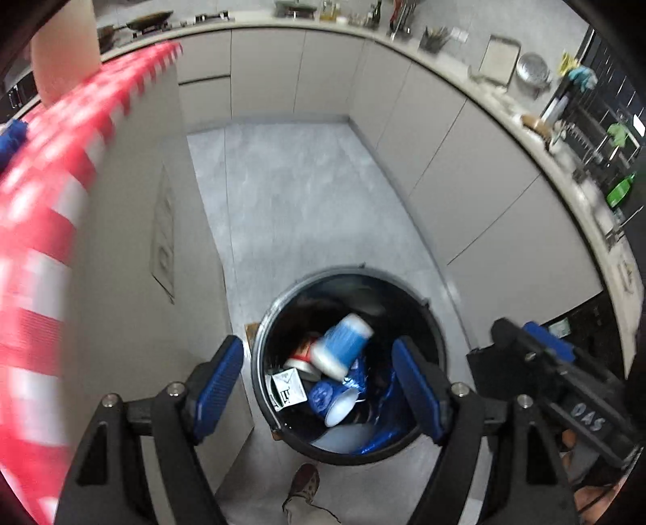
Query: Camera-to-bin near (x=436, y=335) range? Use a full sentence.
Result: The distance between the lens and the bin near (x=436, y=335) is 298 millimeters.
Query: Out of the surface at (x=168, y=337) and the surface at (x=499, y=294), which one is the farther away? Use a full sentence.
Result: Of the surface at (x=168, y=337) and the surface at (x=499, y=294), the camera is farther from the surface at (x=499, y=294).
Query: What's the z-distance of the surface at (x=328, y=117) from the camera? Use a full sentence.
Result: Measured from the camera, the surface at (x=328, y=117) is 1610 millimeters away.
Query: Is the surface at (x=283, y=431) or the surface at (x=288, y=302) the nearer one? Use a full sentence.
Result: In the depth comparison of the surface at (x=283, y=431) and the surface at (x=288, y=302), the closer one is the surface at (x=283, y=431).
